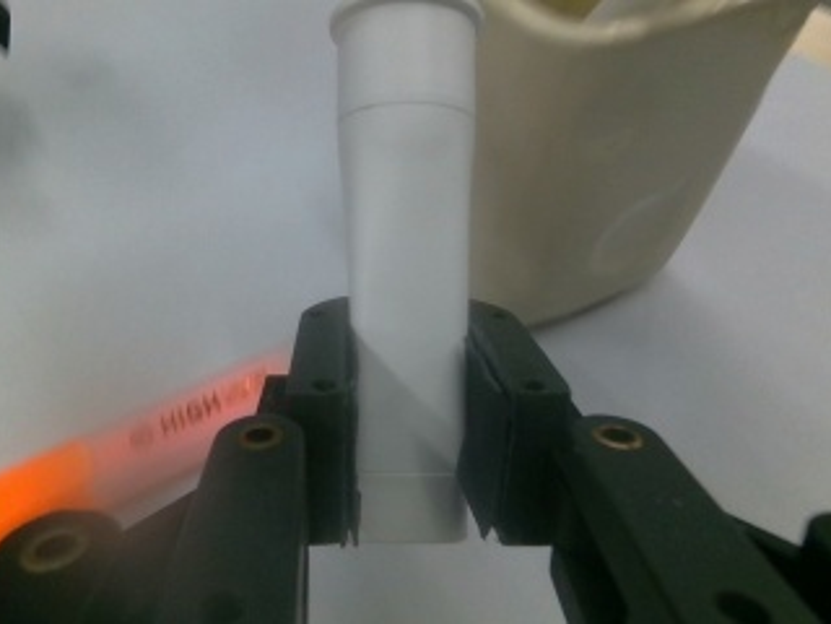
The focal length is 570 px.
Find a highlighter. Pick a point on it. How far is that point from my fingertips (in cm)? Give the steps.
Where the fingertips would meet: pixel (397, 344), depth ≈ 11.2 cm
Highlighter: pixel (115, 456), depth ≈ 16.5 cm
Forward = object depth - fingertip depth = 16.5 - 11.2 = 5.3 cm
Right of the fingertips ≈ -7.8 cm
Down from the fingertips ≈ 3.6 cm
Distance = sqrt(forward^2 + right^2 + down^2) = sqrt(5.3^2 + (-7.8)^2 + 3.6^2) = 10.1 cm
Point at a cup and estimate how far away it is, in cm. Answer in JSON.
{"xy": [619, 144], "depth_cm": 13.5}
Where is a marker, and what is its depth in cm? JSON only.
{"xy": [406, 235], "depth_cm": 9.1}
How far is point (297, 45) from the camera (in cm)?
33.7
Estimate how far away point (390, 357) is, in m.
0.089
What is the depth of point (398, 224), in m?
0.091
